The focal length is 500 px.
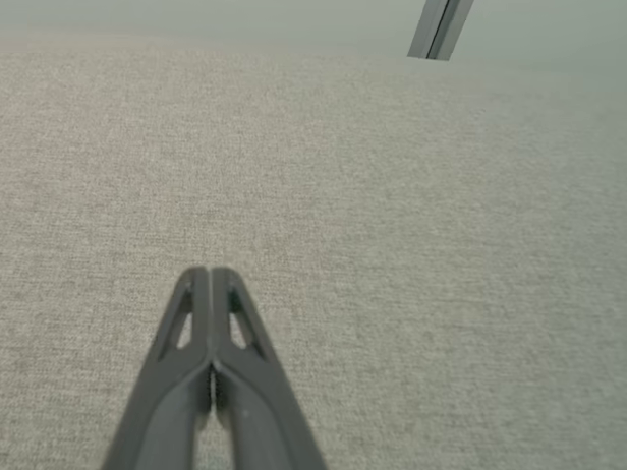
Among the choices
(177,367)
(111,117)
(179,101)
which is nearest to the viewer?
(177,367)

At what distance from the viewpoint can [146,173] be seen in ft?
0.754

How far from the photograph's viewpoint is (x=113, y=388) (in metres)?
0.149

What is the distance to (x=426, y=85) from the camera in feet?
1.227

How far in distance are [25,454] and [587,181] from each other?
0.982 ft

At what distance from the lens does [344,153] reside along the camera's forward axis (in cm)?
27.5

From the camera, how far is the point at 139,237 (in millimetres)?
198

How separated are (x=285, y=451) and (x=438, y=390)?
0.124m

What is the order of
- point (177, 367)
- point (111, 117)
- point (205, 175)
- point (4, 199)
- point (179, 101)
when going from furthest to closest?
point (179, 101) → point (111, 117) → point (205, 175) → point (4, 199) → point (177, 367)

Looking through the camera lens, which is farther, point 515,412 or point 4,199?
point 4,199

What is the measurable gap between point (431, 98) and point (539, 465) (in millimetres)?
249

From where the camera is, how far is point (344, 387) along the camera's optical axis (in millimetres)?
169

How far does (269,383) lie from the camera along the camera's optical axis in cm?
7.4

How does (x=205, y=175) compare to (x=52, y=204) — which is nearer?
(x=52, y=204)

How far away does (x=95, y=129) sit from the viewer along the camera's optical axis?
252mm

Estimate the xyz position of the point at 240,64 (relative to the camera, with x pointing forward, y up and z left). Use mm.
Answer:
(358, 123, 52)

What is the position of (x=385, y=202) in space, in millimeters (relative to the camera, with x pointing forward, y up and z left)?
(246, 15, -33)

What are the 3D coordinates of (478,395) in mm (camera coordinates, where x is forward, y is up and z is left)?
(179, -54, -55)

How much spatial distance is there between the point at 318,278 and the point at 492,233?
91 mm

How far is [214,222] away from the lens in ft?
0.700

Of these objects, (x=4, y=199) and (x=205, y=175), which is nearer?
(x=4, y=199)

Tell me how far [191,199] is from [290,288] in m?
0.065

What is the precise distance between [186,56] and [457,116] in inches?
7.57
